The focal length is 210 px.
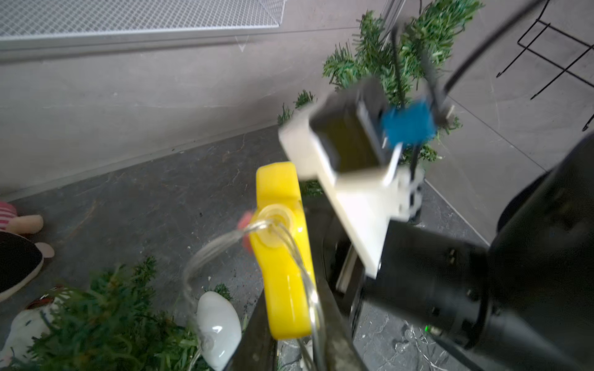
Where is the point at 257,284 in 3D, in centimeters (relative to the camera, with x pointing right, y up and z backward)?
(-7.2, -18.5, -38.4)

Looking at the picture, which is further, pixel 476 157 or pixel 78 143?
pixel 476 157

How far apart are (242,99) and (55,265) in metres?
0.463

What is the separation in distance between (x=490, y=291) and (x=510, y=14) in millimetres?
601

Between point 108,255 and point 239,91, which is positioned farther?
point 239,91

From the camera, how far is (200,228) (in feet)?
1.377

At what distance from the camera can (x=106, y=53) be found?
338 millimetres

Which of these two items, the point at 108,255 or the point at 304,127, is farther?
the point at 108,255

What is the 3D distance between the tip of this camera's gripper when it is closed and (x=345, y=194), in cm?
4.9

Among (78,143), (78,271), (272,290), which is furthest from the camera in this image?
(78,143)

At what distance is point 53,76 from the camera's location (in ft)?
1.060

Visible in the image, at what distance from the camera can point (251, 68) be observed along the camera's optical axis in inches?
19.61

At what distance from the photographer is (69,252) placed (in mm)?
356

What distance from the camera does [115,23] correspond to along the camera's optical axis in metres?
0.254

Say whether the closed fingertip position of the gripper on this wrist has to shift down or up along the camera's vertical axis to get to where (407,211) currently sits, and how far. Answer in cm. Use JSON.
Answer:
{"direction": "up", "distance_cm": 3.4}

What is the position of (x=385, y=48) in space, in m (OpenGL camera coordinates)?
(0.111, 0.150, -0.257)

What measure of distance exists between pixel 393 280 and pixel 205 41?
1.564ft

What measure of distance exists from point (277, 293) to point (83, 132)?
1.770 ft

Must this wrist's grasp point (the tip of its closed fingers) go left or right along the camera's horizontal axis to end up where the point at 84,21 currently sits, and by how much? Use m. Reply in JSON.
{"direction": "left", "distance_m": 0.251}

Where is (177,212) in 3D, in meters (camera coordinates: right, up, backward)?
(-0.245, -0.067, -0.429)

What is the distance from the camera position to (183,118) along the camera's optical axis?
49.4cm

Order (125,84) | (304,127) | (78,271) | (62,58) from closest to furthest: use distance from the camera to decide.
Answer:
(304,127), (62,58), (78,271), (125,84)

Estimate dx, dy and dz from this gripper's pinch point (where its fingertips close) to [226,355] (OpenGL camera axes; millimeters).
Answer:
(-58, -88, -77)

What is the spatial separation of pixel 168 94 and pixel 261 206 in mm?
478

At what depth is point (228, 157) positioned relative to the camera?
52.9 centimetres

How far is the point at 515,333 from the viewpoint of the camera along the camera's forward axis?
0.092m
